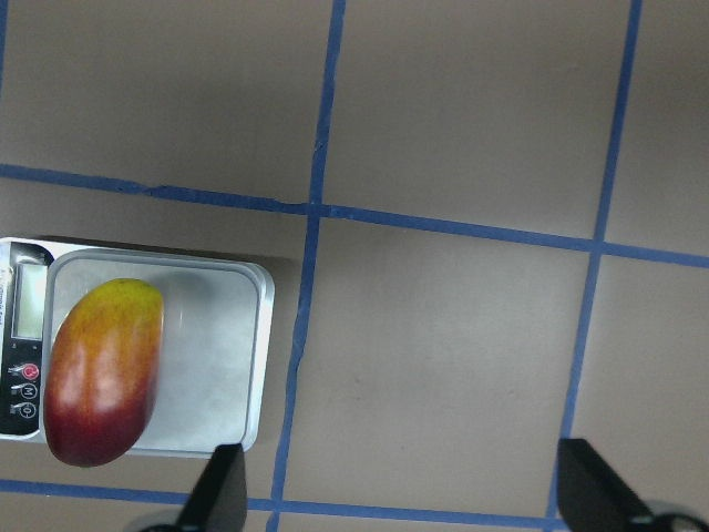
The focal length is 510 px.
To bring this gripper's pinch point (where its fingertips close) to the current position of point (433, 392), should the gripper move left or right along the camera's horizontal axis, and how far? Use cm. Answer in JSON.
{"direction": "right", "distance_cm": 5.1}

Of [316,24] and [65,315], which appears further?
[316,24]

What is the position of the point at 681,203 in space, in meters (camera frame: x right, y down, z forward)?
(0.276, -0.055, 0.436)

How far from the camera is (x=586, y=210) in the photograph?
429 mm

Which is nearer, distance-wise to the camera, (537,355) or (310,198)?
(310,198)

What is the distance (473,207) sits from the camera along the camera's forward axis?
0.419 metres

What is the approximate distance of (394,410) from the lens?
424 millimetres

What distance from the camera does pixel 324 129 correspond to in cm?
40.1

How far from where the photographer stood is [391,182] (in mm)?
410

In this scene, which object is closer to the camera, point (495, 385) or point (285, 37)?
point (285, 37)

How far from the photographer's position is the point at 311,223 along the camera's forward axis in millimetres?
406

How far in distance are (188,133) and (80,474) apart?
0.917ft

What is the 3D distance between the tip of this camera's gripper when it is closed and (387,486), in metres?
0.296

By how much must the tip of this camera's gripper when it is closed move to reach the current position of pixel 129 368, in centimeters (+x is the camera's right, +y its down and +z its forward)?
(-14.9, 0.3, 14.7)

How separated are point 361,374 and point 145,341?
17.2cm

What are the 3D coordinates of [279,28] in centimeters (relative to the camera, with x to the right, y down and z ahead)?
(-5.9, -18.3, 39.2)

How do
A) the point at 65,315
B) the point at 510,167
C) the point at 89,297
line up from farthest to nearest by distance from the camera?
the point at 510,167
the point at 65,315
the point at 89,297

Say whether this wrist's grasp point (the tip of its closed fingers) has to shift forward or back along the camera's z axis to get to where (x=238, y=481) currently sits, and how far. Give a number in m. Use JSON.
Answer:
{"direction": "back", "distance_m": 0.020}

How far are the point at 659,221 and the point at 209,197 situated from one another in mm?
372

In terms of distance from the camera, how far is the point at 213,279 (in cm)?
36.5

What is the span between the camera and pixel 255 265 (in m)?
0.378

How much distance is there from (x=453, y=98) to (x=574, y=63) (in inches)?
4.12

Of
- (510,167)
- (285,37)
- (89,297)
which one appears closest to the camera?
(89,297)

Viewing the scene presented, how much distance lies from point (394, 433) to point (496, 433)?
0.287ft

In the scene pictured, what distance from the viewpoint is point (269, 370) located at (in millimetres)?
411

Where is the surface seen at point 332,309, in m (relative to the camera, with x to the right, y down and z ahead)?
(-0.020, 0.033, 0.412)

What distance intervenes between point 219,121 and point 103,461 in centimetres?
24.8
